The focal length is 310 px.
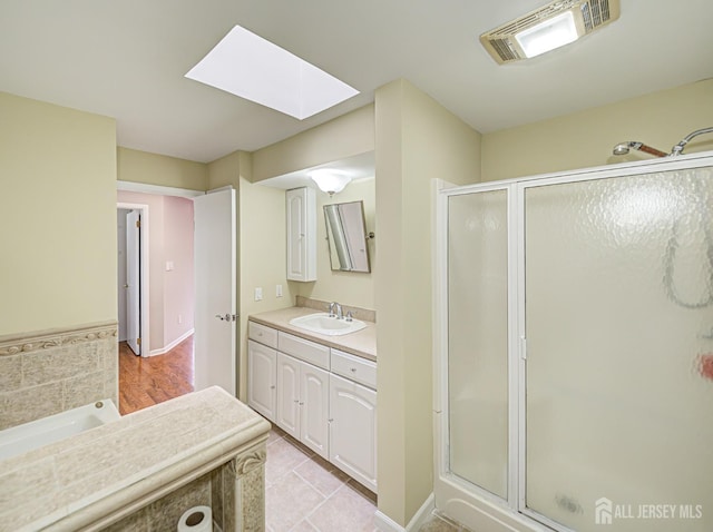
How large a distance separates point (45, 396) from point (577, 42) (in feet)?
10.3

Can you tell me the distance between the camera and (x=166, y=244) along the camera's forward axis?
14.5ft

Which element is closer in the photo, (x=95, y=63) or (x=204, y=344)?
(x=95, y=63)

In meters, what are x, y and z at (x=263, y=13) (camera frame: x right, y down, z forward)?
(-0.33, -0.89, 1.11)

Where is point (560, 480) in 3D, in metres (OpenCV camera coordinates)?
(0.99, 1.03, 1.52)

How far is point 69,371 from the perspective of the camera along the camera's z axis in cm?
184

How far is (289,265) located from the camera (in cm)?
302

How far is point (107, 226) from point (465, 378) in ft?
7.78

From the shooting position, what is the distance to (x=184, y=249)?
475 cm

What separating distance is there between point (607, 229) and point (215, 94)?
2.04 metres

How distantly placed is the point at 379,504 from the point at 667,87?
266cm

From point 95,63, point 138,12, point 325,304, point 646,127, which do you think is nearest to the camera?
point 138,12

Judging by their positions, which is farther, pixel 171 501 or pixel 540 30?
pixel 540 30

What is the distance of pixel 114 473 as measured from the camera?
0.62 metres

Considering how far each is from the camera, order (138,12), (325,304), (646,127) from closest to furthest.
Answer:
(138,12) → (646,127) → (325,304)

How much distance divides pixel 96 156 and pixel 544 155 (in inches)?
112

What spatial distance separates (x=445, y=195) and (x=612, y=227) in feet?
2.55

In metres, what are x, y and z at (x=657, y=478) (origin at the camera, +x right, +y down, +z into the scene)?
(1.26, 0.89, 1.31)

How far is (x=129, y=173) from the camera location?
8.38 feet

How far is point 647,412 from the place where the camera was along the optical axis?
4.31 ft

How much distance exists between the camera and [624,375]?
4.46ft

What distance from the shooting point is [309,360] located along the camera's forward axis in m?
2.18

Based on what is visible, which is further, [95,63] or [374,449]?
[374,449]
